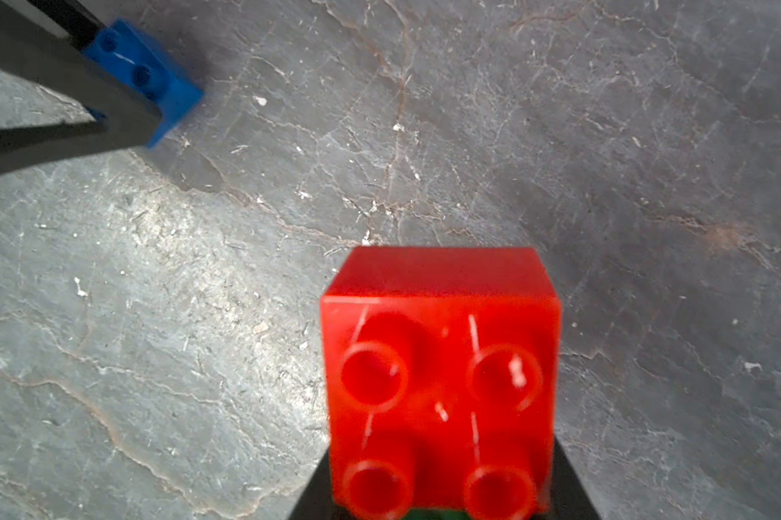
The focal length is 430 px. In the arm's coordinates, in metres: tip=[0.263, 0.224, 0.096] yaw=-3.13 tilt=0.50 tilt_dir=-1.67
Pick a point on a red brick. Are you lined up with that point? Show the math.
Red brick: at (439, 364)
Spot straight below the gripper: (441, 450)
Gap right in the picture ~ -0.003 m
Gap up in the picture ~ 0.029 m
Picture right, in the arm's axes = (cos(yaw), sin(yaw)) = (cos(-3.13), sin(-3.13)) = (-1.000, -0.012)
Picture up, in the arm's axes = (-sin(yaw), cos(yaw)) = (0.012, -1.000)
Move = gap right * picture right + gap up * picture up = -0.003 * (-1.000, -0.012) + 0.029 * (0.012, -1.000) = (0.003, -0.029) m
New position = tip + move = (0.263, 0.224) + (0.003, -0.029) = (0.266, 0.195) m
Distance to move = sqrt(0.003**2 + (-0.029)**2) = 0.029 m
Lined up (within 0.02 m)? 0.029 >= 0.02, so no
